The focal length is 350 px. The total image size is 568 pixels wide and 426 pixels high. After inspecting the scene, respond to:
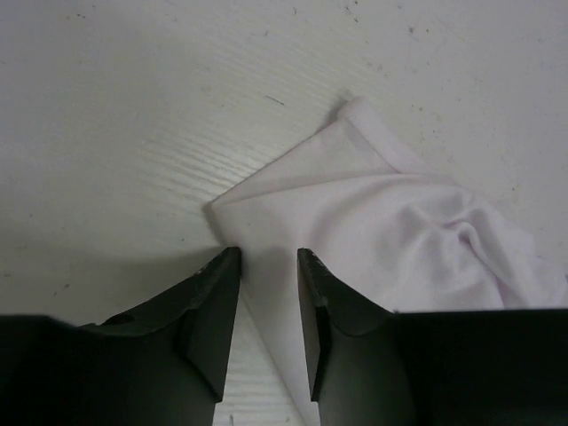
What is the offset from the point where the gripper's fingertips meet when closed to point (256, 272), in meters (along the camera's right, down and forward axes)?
(-0.005, 0.009, 0.010)

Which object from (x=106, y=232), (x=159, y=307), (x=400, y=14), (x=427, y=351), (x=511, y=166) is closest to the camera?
(x=427, y=351)

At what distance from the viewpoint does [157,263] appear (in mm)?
140

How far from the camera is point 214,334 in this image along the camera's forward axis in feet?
0.327

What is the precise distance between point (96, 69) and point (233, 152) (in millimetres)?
60

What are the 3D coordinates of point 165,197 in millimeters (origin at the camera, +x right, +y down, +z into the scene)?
(-45, -8, 140)

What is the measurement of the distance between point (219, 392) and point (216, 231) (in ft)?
0.215

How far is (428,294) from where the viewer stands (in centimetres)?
20.7

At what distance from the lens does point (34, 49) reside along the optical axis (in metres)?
0.119

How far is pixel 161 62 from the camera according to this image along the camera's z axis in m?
0.137

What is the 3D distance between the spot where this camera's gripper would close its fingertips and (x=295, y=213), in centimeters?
2.8

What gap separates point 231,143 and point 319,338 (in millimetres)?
101

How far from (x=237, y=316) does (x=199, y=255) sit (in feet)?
0.110

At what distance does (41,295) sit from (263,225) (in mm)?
90

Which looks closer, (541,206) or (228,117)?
(228,117)

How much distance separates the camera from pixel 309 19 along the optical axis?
165 millimetres

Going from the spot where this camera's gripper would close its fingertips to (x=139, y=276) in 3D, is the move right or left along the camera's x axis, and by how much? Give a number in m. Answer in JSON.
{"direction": "left", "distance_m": 0.050}

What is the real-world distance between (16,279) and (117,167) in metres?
0.052

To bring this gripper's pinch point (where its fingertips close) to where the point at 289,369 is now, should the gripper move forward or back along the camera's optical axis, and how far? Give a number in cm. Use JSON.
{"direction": "forward", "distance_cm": 2.0}

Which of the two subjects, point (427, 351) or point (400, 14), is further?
point (400, 14)

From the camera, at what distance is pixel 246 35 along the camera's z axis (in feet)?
0.498

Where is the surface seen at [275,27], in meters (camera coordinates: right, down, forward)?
(-0.001, -0.088, 0.158)

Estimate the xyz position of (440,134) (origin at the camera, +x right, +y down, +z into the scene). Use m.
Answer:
(0.099, -0.051, 0.208)

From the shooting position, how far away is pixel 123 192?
133 millimetres

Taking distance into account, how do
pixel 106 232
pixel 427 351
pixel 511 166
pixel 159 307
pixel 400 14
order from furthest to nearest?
pixel 511 166 > pixel 400 14 > pixel 106 232 > pixel 159 307 > pixel 427 351

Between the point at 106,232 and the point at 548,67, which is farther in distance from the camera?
the point at 548,67

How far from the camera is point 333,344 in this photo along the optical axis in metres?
0.053
